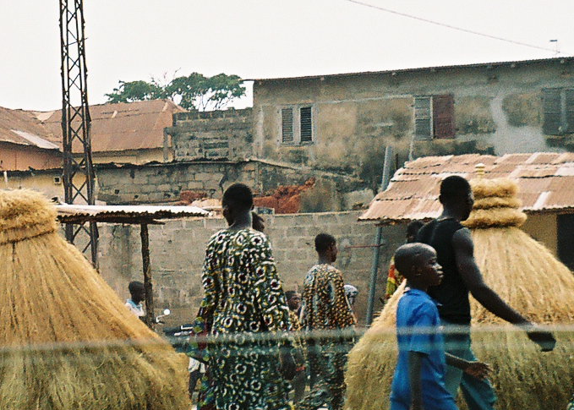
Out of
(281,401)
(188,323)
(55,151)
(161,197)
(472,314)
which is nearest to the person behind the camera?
(281,401)

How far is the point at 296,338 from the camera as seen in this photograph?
28.3ft

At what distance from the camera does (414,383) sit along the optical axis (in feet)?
16.6

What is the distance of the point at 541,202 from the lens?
17.4 m

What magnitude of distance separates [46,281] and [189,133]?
94.6 feet

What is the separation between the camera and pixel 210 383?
6.10 meters

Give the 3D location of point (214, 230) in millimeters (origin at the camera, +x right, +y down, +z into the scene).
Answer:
(-1335, 465, 21004)

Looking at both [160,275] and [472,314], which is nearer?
[472,314]

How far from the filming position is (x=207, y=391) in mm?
6217

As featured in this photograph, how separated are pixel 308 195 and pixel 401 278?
19532 mm

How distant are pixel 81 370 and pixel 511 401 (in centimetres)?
253

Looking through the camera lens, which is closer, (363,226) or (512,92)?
(363,226)

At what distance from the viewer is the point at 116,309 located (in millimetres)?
6912

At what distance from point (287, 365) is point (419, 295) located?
6.53ft

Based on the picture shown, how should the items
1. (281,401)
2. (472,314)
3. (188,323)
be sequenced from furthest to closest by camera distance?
(188,323), (472,314), (281,401)

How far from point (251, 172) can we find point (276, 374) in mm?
21353

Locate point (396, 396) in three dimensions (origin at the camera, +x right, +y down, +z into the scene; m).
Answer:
(0.49, 0.86, 5.20)

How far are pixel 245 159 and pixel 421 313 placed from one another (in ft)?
72.0

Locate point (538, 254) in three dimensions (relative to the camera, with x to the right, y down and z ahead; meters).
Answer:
(1.65, 0.32, 7.57)

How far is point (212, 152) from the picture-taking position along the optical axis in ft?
114

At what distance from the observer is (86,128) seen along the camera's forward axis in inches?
825

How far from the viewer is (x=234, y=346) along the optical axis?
234 inches

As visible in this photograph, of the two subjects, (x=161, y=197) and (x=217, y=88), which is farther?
(x=217, y=88)
